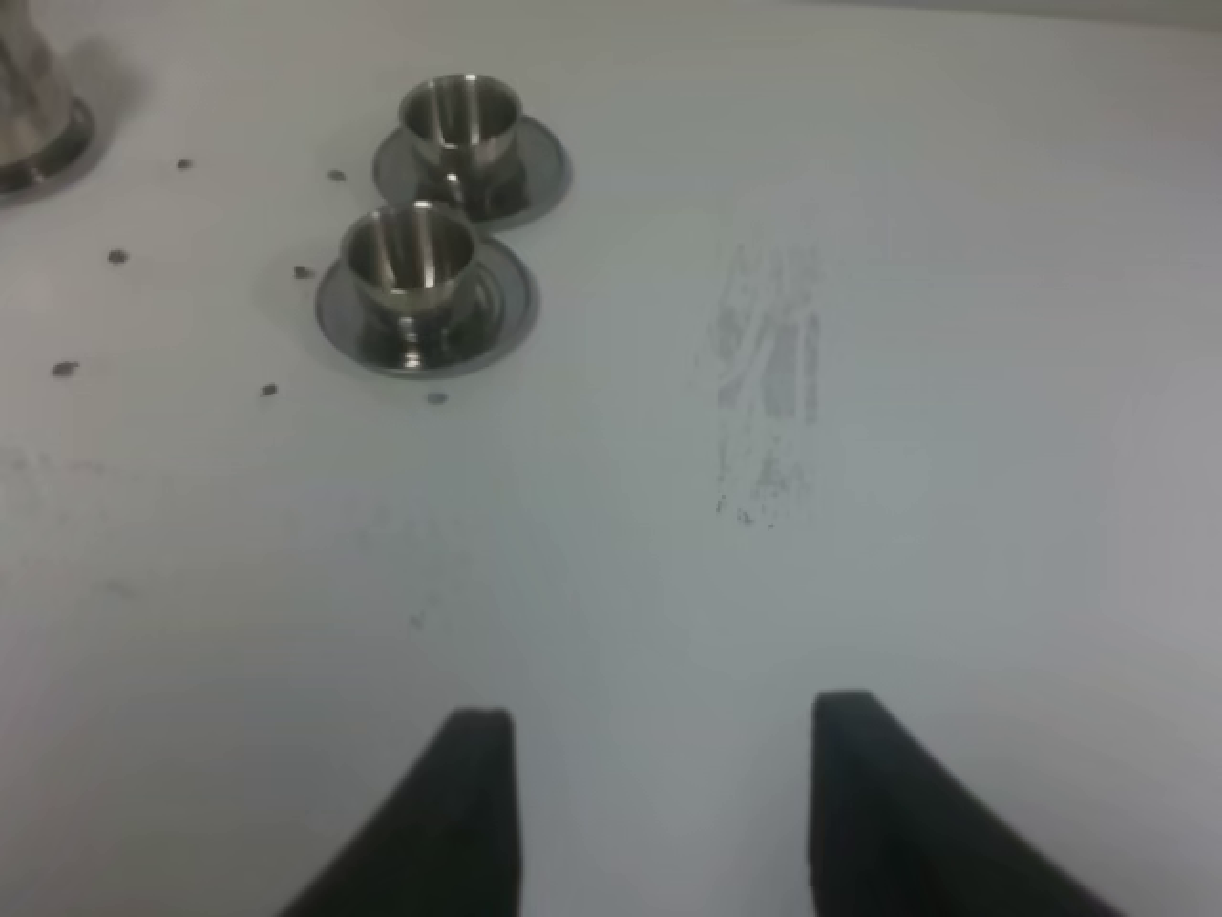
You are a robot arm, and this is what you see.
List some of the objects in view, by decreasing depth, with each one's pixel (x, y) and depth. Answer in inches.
stainless steel saucer: [543, 180]; 22.9 in
stainless steel cup: [461, 128]; 22.7 in
stainless steel cup: [39, 136]; 22.4 in
stainless steel saucer: [503, 312]; 20.5 in
stainless steel cup: [415, 268]; 20.2 in

